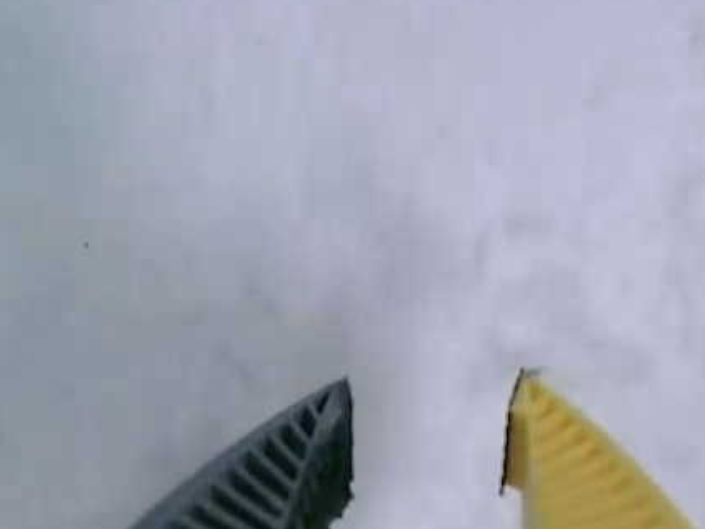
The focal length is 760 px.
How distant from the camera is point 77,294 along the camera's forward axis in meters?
0.17

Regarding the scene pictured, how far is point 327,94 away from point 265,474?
9.0cm

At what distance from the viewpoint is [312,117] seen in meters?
0.17

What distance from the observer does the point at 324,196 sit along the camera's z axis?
16.3cm

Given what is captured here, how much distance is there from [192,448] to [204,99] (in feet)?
0.25

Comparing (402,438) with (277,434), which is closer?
(277,434)

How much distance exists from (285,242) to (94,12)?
0.236 feet

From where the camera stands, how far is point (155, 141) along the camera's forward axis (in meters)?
0.17

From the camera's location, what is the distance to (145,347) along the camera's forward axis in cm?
16.4

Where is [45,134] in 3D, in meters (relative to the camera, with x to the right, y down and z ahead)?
(-0.070, -0.030, 0.175)

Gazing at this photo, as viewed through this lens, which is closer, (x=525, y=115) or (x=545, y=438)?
(x=545, y=438)

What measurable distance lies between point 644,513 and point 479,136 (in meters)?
0.09

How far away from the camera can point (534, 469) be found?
11.0cm

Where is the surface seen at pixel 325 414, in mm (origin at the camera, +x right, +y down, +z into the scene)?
(-4, 24, 120)

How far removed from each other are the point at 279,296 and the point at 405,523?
0.05m

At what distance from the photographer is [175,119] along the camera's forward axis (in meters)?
0.17

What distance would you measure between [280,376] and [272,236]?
0.098ft

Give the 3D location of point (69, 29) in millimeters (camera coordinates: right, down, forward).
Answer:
(-65, -54, 178)

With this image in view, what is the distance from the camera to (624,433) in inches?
5.94

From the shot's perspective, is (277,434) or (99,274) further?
(99,274)

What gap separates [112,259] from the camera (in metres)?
0.17
